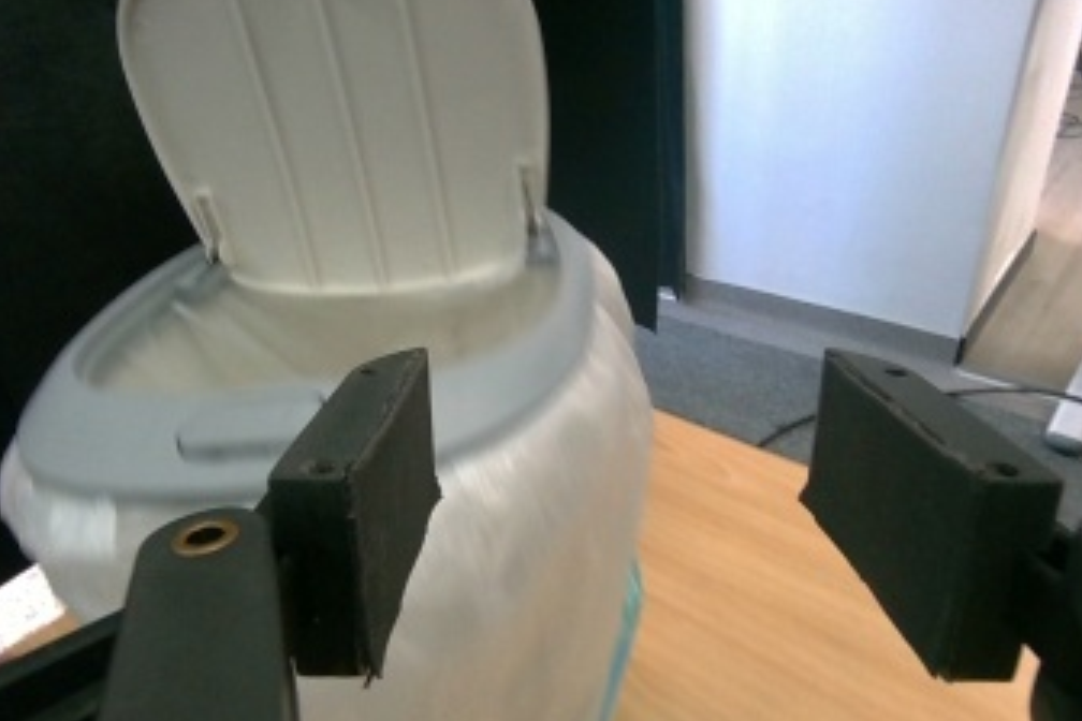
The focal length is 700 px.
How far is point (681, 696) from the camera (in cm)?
37.7
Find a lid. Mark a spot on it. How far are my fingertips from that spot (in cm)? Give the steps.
Where the fingertips would meet: at (617, 400), depth: about 11.2 cm
Lid: at (339, 91), depth: about 28.7 cm
Forward = object depth - fingertip depth = 28.7 - 11.2 = 17.5 cm
Right of the fingertips: about -10.0 cm
Down from the fingertips: about -11.7 cm
Straight-line distance = sqrt(forward^2 + right^2 + down^2) = sqrt(17.5^2 + (-10.0)^2 + (-11.7)^2) = 23.3 cm
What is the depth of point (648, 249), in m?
1.517
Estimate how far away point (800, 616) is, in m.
0.413
